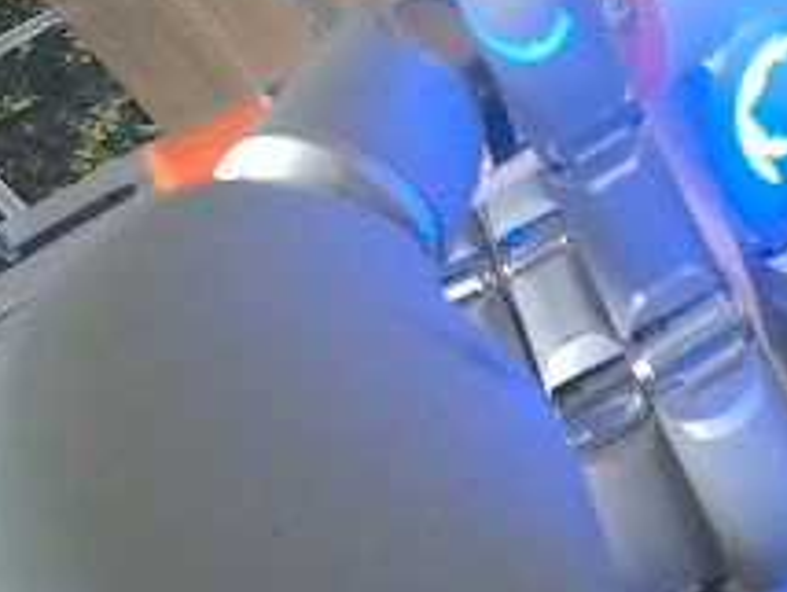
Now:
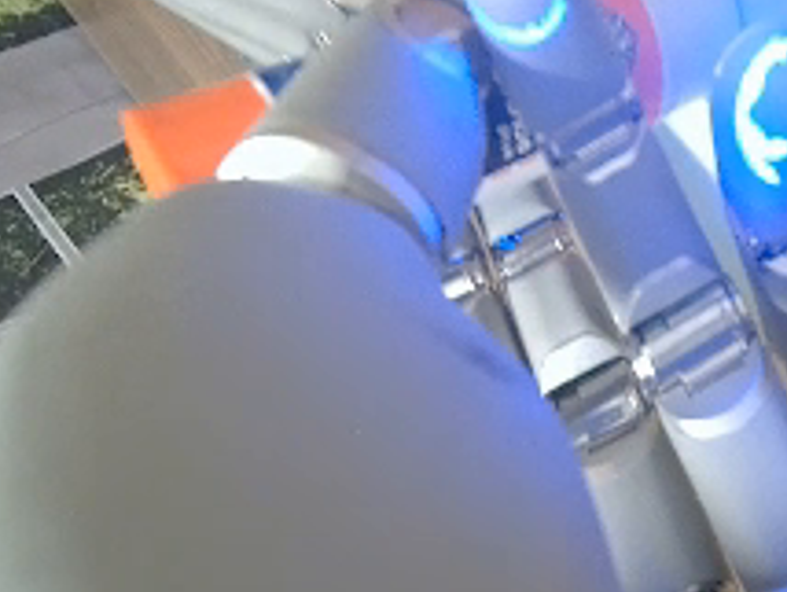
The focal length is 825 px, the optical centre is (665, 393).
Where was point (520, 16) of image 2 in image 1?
moved
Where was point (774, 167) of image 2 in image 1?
moved
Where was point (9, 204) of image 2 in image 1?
out of view
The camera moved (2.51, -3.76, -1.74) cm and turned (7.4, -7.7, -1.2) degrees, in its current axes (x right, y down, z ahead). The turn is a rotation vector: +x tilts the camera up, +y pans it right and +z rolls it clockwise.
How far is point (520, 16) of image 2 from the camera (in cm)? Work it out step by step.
In image 1: it moved, so can't triangulate
Depth: about 10.0 cm
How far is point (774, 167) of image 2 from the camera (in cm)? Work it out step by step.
In image 1: it moved, so can't triangulate
Depth: about 10.8 cm
